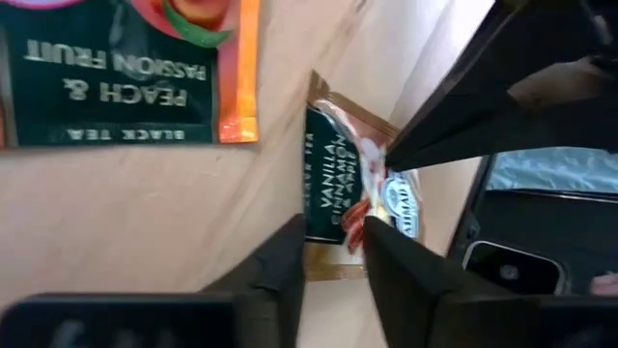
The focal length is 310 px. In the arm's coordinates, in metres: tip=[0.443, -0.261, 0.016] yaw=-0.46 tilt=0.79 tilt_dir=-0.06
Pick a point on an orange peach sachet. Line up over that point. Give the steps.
Orange peach sachet: pixel (126, 68)
Where the gripper would land: (335, 230)
Error right in the image ~ -0.063 m
Error up in the image ~ 0.045 m
Image right, in the arm's axes = (cos(yaw), sin(yaw)) = (cos(-0.46), sin(-0.46)) = (0.896, -0.444)
Image up, in the arm's axes = (-sin(yaw), cos(yaw)) = (0.444, 0.896)
Move = error right * image right + error up * image up = -0.063 * (0.896, -0.444) + 0.045 * (0.444, 0.896) = (-0.036, 0.068) m
Goal = tip + move = (0.443, -0.261) + (-0.036, 0.068) = (0.407, -0.193) m
Distance to move = sqrt((-0.036)**2 + 0.068**2) = 0.077 m
Lined up before moving (within 0.02 m)? 0.077 >= 0.02, so no
